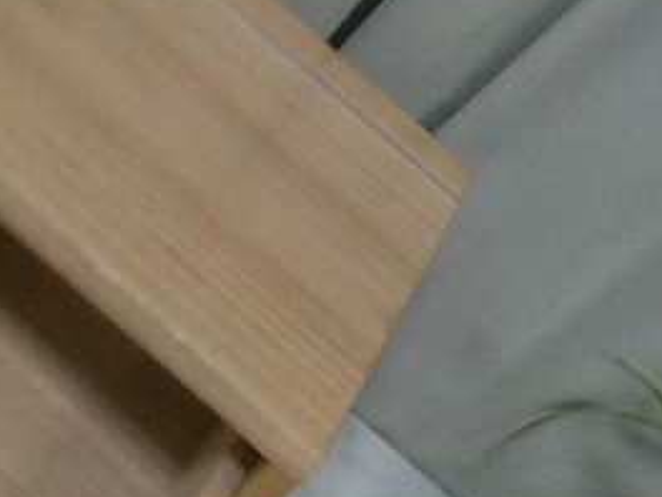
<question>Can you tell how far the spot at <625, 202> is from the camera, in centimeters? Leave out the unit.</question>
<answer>52.8</answer>
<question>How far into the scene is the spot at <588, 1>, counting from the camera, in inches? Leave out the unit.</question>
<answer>19.2</answer>
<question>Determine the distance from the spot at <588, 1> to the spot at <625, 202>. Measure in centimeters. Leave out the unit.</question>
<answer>10.6</answer>
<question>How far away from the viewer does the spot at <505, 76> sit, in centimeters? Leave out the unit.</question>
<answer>51.3</answer>
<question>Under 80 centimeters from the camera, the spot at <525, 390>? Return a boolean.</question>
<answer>True</answer>
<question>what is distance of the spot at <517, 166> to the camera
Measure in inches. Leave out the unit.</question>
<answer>21.1</answer>
